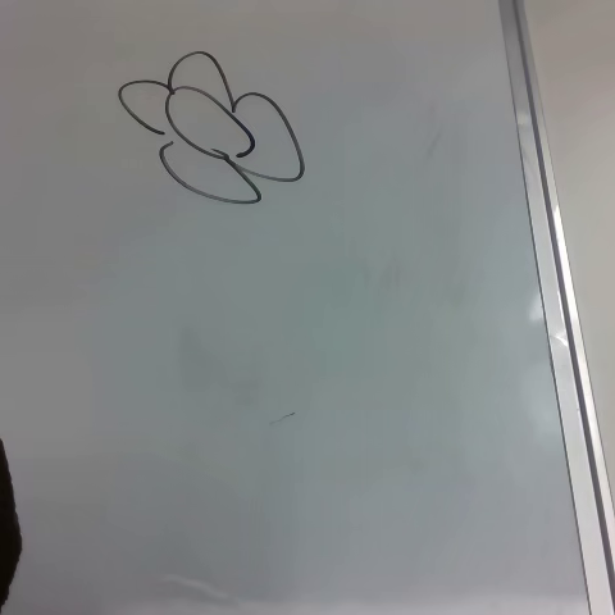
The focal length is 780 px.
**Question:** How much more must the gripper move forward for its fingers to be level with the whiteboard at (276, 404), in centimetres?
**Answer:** That'd be 26.7cm.

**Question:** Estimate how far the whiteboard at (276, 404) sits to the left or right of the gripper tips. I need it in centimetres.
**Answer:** 2.0cm left or so.

